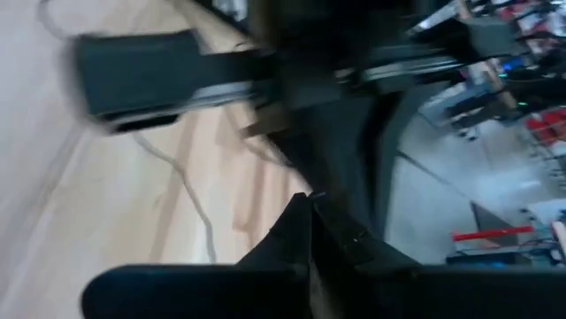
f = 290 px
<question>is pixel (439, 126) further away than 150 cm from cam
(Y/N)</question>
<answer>Y</answer>
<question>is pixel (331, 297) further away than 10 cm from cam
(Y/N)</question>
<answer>N</answer>
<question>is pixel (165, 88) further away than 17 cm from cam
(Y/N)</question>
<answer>N</answer>
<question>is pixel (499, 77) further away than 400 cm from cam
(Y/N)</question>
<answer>N</answer>
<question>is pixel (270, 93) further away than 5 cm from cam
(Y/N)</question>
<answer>Y</answer>
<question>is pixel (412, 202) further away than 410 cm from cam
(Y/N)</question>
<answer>N</answer>
